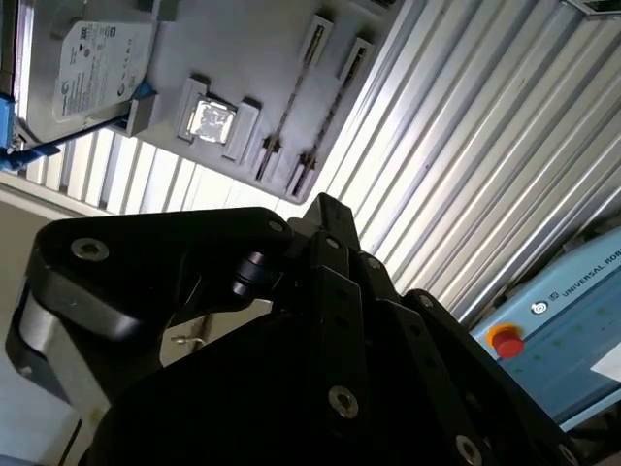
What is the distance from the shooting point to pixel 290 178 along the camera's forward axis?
1.183 feet

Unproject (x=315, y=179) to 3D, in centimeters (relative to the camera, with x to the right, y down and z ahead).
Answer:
(0.6, -5.0, 36.3)

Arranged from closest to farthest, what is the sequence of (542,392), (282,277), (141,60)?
(282,277)
(141,60)
(542,392)

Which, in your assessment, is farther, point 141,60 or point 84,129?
point 141,60

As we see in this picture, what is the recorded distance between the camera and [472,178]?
0.367m

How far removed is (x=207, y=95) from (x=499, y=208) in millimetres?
297

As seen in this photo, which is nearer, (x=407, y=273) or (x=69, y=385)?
(x=69, y=385)

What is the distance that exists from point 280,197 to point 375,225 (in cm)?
10.1

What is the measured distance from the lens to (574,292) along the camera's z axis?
1.247 feet

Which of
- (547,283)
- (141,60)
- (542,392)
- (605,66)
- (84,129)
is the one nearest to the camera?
(84,129)

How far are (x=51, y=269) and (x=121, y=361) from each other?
0.021 m

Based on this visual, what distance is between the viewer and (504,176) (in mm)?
365

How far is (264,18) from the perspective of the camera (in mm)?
300

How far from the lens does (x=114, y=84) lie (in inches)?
10.74

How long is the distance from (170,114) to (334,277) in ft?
0.970

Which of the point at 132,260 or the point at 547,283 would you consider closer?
the point at 132,260

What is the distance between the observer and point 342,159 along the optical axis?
0.361m

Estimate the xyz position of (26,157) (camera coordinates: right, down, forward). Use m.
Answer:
(-0.163, -0.043, 0.219)

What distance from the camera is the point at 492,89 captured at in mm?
328

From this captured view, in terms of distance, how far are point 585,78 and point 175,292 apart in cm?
38.5

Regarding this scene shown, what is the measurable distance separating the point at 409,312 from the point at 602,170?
37.1 cm

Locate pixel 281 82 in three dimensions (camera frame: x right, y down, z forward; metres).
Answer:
(-0.023, -0.126, 0.321)

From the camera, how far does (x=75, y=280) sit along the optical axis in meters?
0.068
